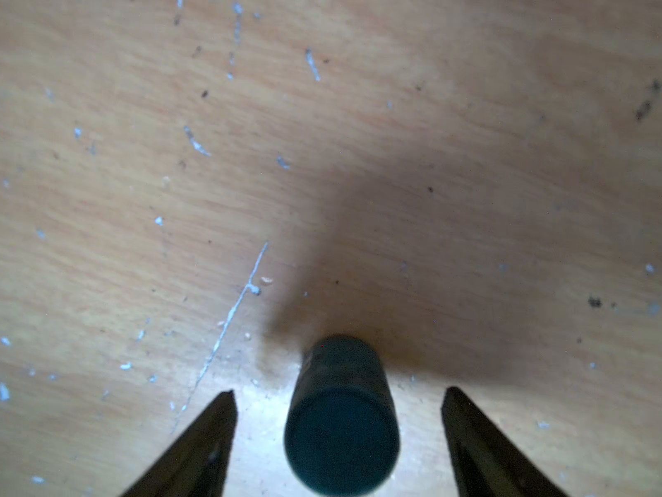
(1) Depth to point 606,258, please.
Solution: 10.3 cm
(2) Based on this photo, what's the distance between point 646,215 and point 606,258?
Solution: 2.0 cm
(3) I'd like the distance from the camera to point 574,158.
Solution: 10.0 cm
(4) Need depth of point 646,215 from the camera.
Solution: 10.1 cm
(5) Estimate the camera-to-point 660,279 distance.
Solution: 10.3 cm
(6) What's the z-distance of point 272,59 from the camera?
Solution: 9.9 cm
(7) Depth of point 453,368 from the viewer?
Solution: 10.8 cm
